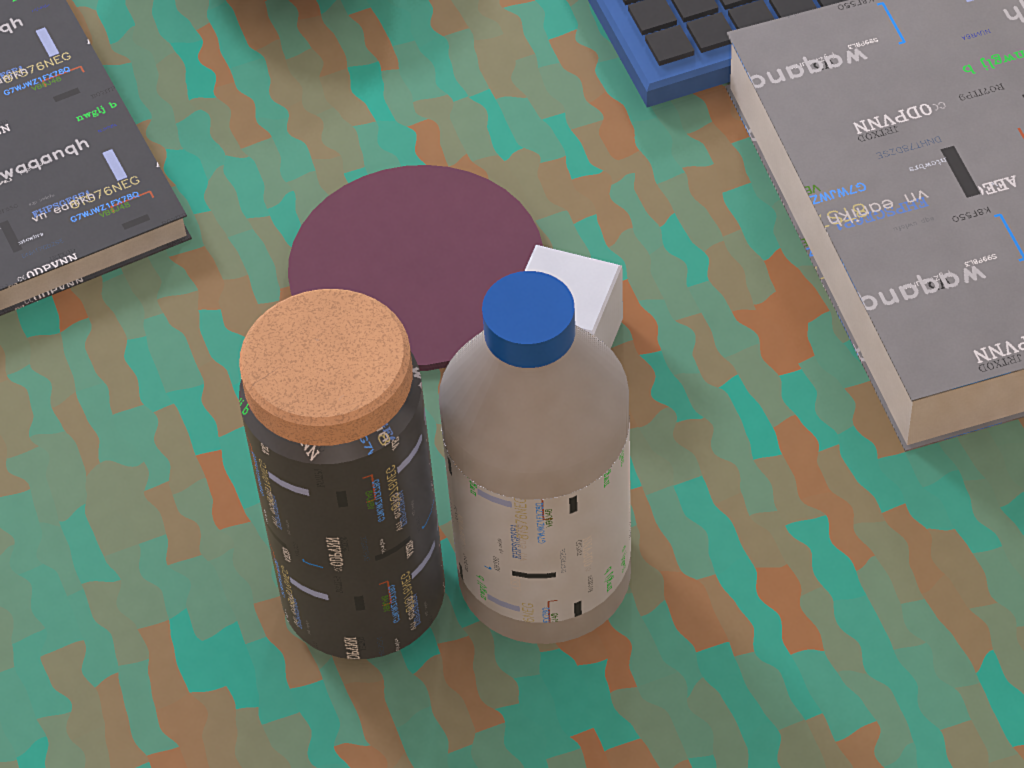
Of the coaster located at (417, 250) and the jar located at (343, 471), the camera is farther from the coaster.
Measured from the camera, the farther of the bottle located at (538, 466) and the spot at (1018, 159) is the spot at (1018, 159).
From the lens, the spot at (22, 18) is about 1158 mm away.
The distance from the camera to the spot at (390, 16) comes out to 1171 mm.
